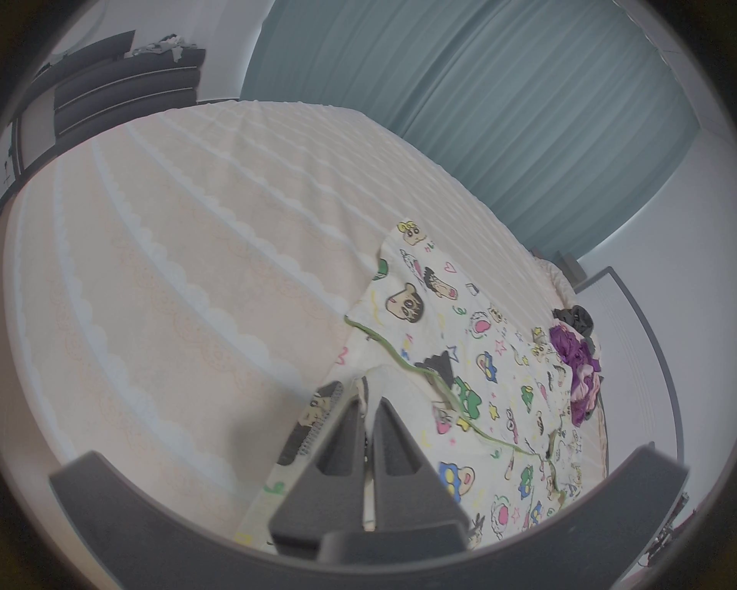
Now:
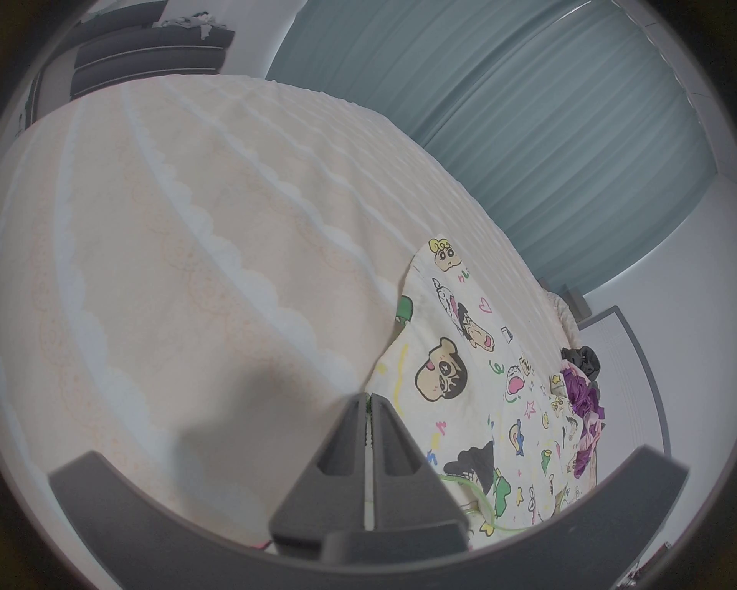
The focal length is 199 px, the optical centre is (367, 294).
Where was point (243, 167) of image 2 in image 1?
[260, 192]
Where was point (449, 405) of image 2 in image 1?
[414, 325]
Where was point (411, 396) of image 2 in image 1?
[385, 315]
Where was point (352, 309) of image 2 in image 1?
[343, 271]
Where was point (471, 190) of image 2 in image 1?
[454, 170]
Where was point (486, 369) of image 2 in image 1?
[449, 311]
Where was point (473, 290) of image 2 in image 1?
[439, 257]
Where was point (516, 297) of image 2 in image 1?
[493, 263]
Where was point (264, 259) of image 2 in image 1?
[288, 248]
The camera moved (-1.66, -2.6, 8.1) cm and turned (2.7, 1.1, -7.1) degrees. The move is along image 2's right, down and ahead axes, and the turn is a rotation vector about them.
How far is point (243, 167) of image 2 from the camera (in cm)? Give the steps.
Match in image 1: (260, 192)
Lens distortion: too large to triangulate
Depth: about 12.7 cm
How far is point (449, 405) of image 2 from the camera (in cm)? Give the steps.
Match in image 1: (414, 325)
Lens distortion: too large to triangulate
Depth: about 10.7 cm
